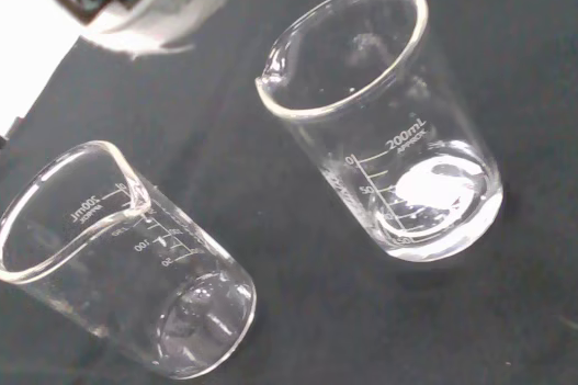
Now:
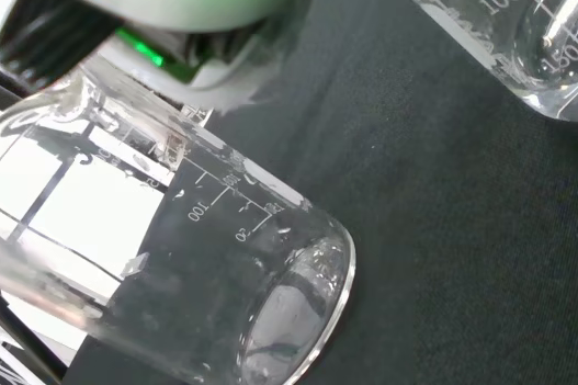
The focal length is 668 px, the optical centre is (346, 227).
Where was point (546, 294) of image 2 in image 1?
[379, 346]
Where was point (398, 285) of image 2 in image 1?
[290, 321]
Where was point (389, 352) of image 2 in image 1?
[288, 360]
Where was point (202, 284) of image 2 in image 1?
[177, 312]
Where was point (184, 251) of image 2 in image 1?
[172, 293]
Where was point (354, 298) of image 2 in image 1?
[257, 322]
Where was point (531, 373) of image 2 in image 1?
[371, 383]
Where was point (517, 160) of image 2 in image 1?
[364, 264]
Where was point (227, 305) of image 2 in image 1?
[187, 324]
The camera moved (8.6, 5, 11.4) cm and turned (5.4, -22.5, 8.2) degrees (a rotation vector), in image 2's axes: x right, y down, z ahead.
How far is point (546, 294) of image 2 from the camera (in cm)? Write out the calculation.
In image 1: (379, 346)
Lens distortion: small
With the camera's turn undone = (379, 346) rotated by (-5.4, 22.5, -8.2) degrees = (691, 403)
Parallax in x = 691 − 546 = 145 px
Pixels from centre = 691 − 346 = 345 px
Depth = (focal length × move right − pixels from centre × move ahead) ÷ parallax = (668 × 8.6 − 345 × 11.4) ÷ 145 = (5744.8 − 3933) ÷ 145 = 1811.8 ÷ 145 = 12.5 cm
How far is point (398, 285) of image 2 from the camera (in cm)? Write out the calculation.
In image 1: (290, 321)
Lens distortion: small
With the camera's turn undone = (290, 321) rotated by (-5.4, 22.5, -8.2) degrees = (580, 381)
Parallax in x = 580 − 398 = 182 px
Pixels from centre = 580 − 346 = 234 px
Depth = (focal length × move right − pixels from centre × move ahead) ÷ parallax = (668 × 8.6 − 234 × 11.4) ÷ 182 = (5744.8 − 2667.6) ÷ 182 = 3077.2 ÷ 182 = 16.9 cm
